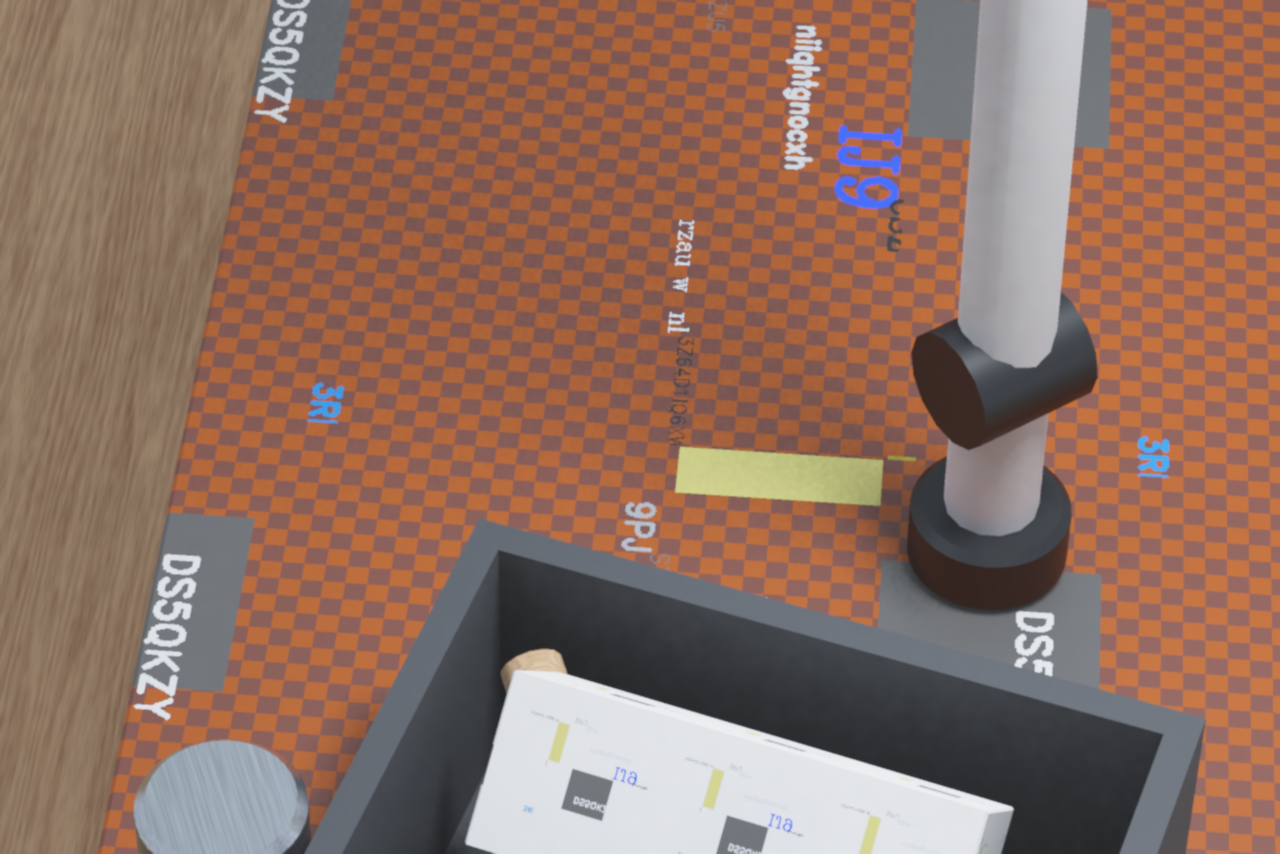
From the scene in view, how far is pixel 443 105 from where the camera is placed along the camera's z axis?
2.219 meters

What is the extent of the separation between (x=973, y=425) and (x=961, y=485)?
5.8 cm

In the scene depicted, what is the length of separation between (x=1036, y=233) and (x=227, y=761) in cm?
38.2

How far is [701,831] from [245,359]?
0.453m

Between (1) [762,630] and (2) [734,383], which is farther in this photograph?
(2) [734,383]

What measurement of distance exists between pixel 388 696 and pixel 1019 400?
29.6cm

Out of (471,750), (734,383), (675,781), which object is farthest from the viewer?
(734,383)

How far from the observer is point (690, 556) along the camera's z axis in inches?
79.68

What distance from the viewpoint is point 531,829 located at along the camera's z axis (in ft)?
5.746

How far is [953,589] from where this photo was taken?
199.6cm

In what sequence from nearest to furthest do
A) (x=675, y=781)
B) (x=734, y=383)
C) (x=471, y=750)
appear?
(x=675, y=781) → (x=471, y=750) → (x=734, y=383)

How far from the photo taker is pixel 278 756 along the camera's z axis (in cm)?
179.0

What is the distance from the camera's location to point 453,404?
2085 millimetres

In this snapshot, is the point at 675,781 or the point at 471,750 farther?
the point at 471,750

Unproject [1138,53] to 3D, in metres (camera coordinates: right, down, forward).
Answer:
(0.239, -0.179, 2.248)

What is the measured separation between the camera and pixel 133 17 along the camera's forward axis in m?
3.430

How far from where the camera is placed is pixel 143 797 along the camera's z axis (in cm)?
177.4

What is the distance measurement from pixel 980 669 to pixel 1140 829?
97mm

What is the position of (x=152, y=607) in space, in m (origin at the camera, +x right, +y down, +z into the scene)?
(-0.208, 0.077, 2.001)

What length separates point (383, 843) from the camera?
181.2 cm

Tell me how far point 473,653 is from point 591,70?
1.484 feet

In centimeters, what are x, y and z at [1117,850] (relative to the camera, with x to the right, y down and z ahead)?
(18.9, 16.8, 186.1)
